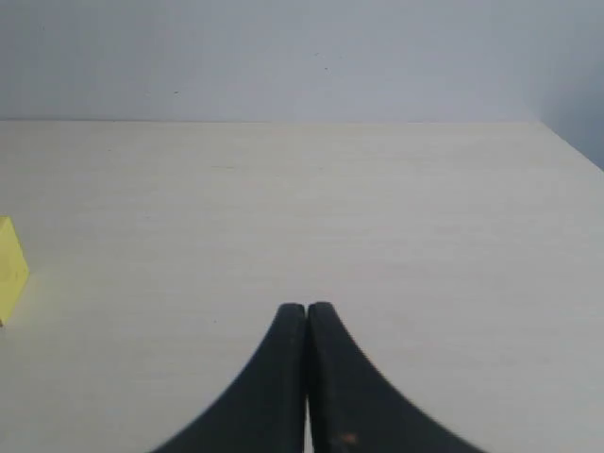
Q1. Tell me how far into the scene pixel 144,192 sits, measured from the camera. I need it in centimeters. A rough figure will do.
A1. Looks like 50cm.

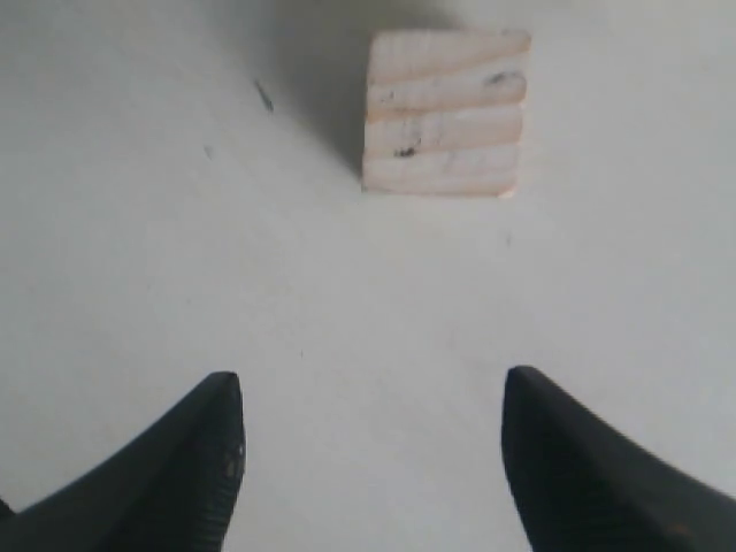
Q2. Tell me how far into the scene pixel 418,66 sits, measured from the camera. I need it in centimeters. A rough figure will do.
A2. Looks like 18cm.

